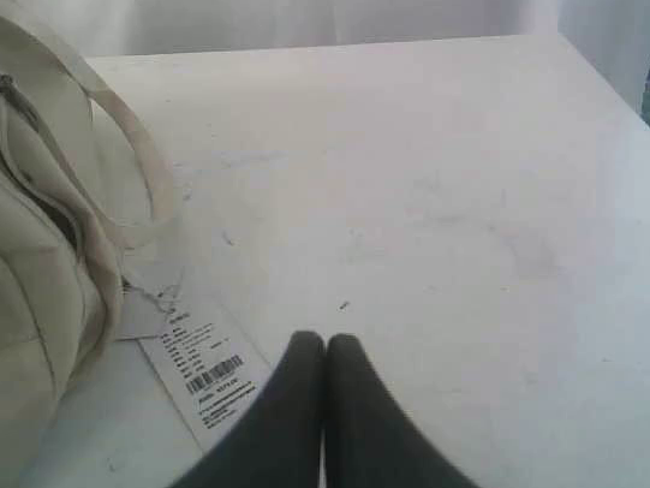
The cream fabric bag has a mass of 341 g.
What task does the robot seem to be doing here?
It may be about to handle the bag, but the photo alone doesn't make the task clear.
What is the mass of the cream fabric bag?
The cream fabric bag has a mass of 341 g.
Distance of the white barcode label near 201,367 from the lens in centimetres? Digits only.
31.4
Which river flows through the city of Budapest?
The Danube
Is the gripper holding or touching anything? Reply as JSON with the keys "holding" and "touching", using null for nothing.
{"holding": null, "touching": null}
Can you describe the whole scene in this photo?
A pale, slightly scuffed table fills most of the view, with a cream fabric bag that has a strap and a zip at the left edge. A printed tag lies on the table beside the bag. Two dark gripper fingers reach in from the bottom of the photo.
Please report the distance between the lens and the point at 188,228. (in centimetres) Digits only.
42.2
